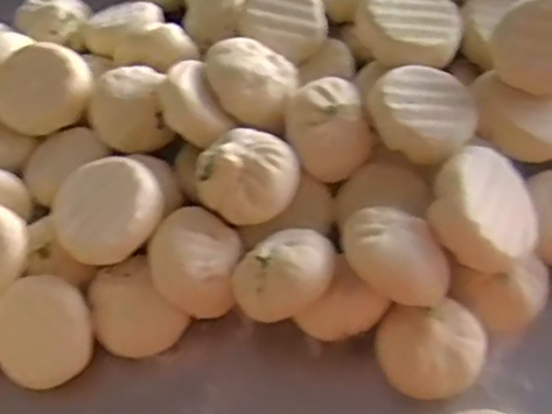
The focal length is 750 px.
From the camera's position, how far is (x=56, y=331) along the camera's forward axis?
53.1 centimetres

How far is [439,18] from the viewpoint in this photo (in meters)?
0.59

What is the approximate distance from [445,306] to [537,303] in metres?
0.07

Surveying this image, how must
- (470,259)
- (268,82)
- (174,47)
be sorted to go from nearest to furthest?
(470,259) → (268,82) → (174,47)

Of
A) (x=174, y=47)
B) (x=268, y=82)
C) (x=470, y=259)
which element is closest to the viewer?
(x=470, y=259)

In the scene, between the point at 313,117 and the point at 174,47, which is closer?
the point at 313,117

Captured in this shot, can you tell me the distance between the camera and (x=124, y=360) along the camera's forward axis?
553 millimetres

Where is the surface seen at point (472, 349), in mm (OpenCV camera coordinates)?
(134, 97, 514)

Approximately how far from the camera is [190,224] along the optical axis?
54.3 cm

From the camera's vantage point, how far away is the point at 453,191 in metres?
0.51

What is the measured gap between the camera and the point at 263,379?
54.7cm

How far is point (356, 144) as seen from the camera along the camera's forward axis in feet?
1.81

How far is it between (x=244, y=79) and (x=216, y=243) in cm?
12.6

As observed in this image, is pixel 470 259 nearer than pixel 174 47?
Yes

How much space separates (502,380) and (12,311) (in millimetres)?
352

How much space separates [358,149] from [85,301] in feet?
0.76

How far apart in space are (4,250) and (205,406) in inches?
7.23

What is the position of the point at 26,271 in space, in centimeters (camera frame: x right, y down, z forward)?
(-18.4, 4.7, 54.9)

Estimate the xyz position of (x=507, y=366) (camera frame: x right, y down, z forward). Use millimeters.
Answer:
(166, 115, 540)

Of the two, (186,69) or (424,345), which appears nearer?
(424,345)

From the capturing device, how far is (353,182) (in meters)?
0.58

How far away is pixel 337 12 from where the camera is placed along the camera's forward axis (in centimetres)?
65.4

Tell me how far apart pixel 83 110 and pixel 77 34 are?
129 millimetres
